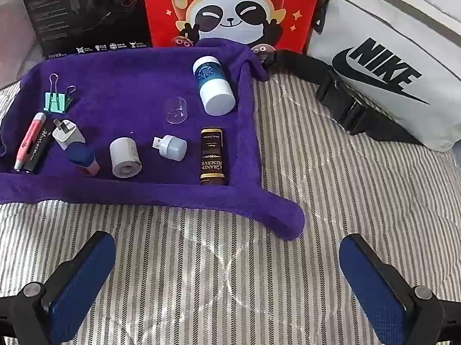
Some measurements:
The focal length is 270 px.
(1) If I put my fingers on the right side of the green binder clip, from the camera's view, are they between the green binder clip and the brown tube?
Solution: yes
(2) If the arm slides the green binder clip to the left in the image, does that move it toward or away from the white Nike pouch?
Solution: away from
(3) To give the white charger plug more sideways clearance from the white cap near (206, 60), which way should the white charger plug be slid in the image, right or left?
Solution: left
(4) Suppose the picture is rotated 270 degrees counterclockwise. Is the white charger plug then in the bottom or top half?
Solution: top
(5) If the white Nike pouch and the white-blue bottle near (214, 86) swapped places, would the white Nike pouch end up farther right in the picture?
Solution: no
